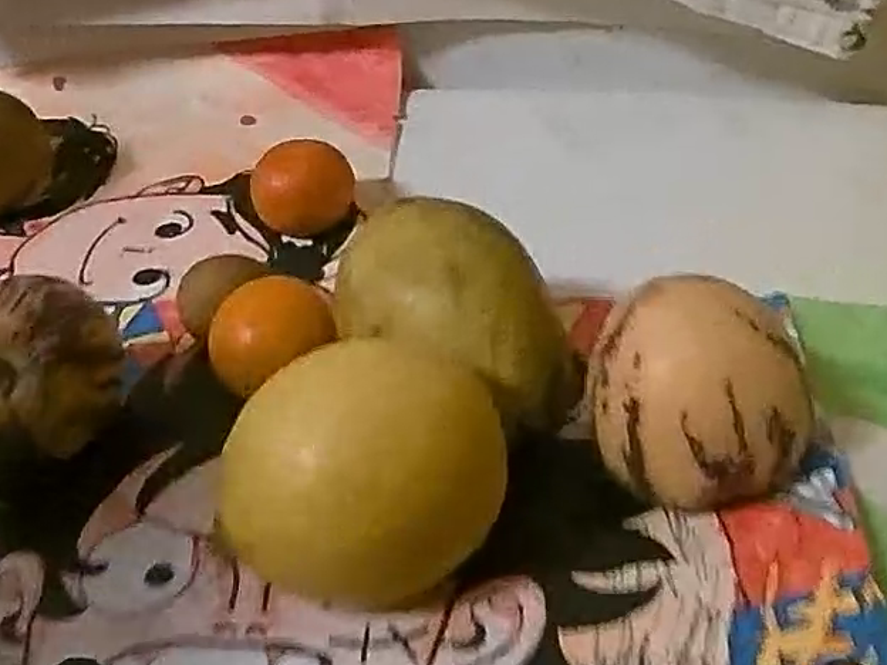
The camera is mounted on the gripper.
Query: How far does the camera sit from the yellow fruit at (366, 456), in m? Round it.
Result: Depth: 0.21 metres.
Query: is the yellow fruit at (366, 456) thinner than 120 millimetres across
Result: Yes.
